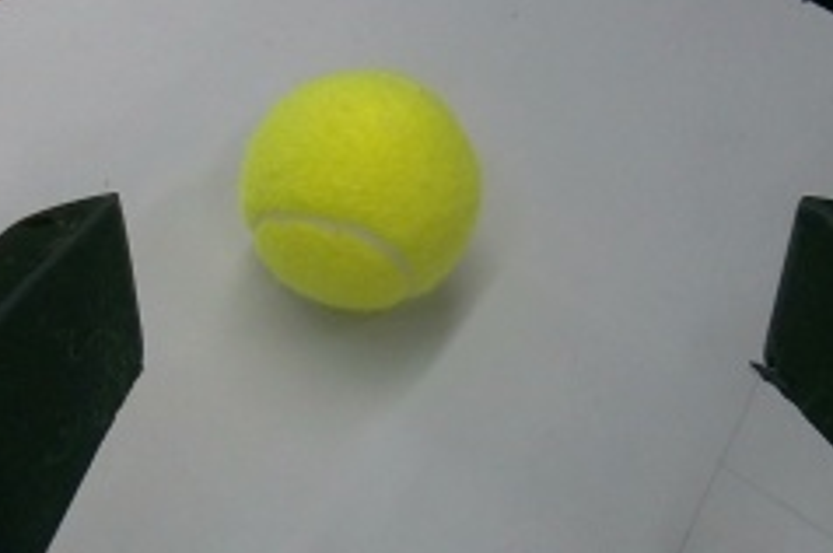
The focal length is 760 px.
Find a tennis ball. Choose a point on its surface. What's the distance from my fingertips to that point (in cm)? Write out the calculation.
Where the fingertips would meet: at (438, 268), depth ≈ 10.8 cm
Tennis ball: at (362, 162), depth ≈ 18.4 cm
Forward = object depth − fingertip depth = 18.4 − 10.8 = 7.6 cm
Right of the fingertips ≈ -1.5 cm
Down from the fingertips ≈ -2.9 cm
Distance = √(forward² + right² + down²) = √(7.6² + (-1.5)² + (-2.9)²) = 8.3 cm
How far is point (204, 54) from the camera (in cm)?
28.5
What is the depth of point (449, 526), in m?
0.202
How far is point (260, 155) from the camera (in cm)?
19.6
